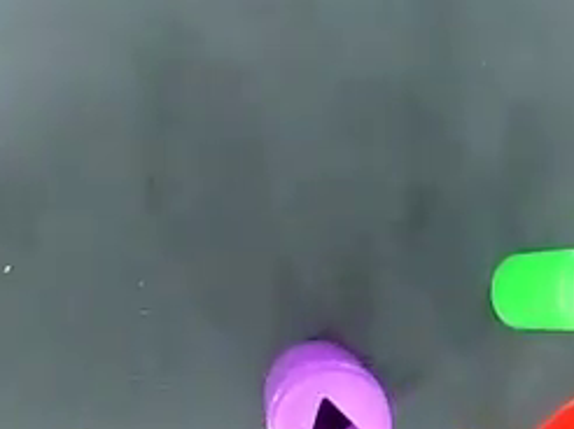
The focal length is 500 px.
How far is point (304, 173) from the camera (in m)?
0.170
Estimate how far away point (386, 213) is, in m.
0.169
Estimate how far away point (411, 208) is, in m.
0.169
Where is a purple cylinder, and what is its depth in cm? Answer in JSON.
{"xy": [325, 404], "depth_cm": 11.8}
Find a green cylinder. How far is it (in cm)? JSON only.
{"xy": [547, 290], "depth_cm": 13.1}
